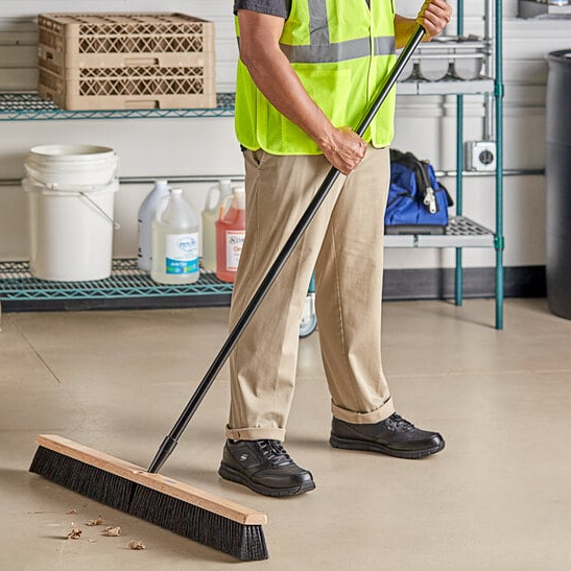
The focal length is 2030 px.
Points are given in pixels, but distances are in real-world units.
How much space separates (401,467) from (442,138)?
3003 millimetres

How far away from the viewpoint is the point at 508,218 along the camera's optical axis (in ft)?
25.3

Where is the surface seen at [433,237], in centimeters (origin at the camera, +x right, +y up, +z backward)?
(50, 16, -685)

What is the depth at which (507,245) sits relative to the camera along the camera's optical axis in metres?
7.71

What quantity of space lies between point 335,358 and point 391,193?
7.01 ft

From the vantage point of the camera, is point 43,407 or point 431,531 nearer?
point 431,531

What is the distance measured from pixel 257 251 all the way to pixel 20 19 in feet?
9.23

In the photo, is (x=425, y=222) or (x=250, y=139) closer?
(x=250, y=139)

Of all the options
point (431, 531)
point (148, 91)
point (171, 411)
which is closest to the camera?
point (431, 531)

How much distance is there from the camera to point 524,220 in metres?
7.72

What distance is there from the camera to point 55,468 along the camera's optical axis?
4572mm

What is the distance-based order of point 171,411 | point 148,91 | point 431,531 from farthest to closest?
point 148,91 > point 171,411 > point 431,531

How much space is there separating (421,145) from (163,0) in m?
1.13

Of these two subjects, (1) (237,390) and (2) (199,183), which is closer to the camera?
(1) (237,390)

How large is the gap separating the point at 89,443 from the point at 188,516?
3.28 ft

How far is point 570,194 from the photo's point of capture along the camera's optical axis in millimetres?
7038

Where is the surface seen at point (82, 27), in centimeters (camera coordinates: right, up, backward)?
(-63, 80, -628)

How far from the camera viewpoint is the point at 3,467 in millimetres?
4738

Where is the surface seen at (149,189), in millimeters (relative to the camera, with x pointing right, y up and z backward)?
(-490, 347, -7324)

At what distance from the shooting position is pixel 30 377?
5911 mm

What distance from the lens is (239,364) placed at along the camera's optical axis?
4559mm

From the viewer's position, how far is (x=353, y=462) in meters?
4.79

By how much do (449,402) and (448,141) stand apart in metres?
2.20
